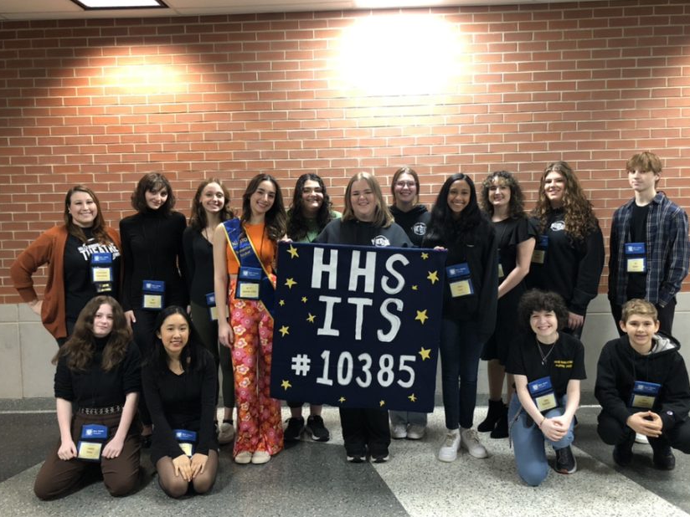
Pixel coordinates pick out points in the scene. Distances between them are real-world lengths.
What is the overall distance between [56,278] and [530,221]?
2976 millimetres

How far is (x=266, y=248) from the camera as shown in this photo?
305 cm

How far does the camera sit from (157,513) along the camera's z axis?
2588 mm

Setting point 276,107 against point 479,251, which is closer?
point 479,251

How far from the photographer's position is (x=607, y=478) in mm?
2866

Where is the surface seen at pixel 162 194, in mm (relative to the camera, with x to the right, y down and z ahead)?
(-1169, -410, 3361)

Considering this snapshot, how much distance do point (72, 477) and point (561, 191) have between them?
3.30 meters

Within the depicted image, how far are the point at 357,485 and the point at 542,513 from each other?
0.94 metres

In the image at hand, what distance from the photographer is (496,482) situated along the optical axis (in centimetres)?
284

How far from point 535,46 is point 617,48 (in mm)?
631

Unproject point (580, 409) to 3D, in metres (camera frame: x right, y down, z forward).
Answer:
(1.83, 1.17, 4.02)

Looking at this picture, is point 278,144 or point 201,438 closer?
point 201,438

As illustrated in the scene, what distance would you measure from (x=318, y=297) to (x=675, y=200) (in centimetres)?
309

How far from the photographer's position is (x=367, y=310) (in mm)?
2814

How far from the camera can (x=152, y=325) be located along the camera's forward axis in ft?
11.1

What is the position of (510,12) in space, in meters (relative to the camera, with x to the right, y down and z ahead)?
(1.28, -1.91, 4.02)

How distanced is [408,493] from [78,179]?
3.47 metres

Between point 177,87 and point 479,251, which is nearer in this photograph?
point 479,251

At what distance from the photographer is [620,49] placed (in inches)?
158

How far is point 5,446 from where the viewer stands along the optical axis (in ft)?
11.7

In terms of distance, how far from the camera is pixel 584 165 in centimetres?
407
